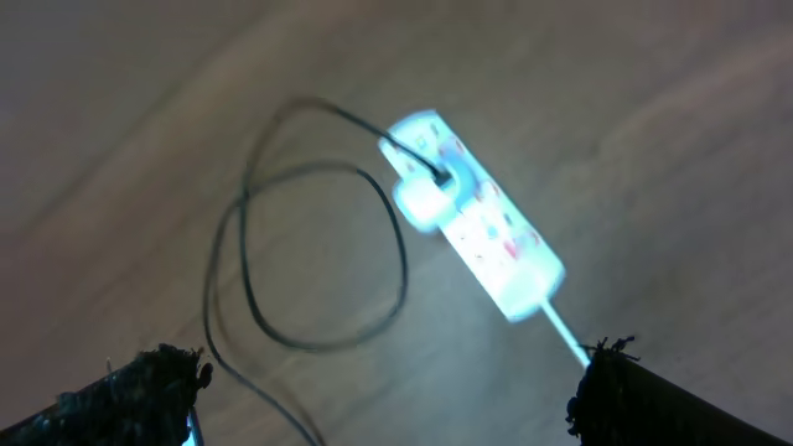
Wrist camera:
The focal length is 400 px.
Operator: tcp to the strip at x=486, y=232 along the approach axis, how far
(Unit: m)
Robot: approx. 0.247 m
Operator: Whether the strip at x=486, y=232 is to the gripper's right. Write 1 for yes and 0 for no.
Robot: 1
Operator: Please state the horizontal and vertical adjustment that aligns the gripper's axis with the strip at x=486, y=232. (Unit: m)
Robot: 0.080 m to the right, 0.084 m down
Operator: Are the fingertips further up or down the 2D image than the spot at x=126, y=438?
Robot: up
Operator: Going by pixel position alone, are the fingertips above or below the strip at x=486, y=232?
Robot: below
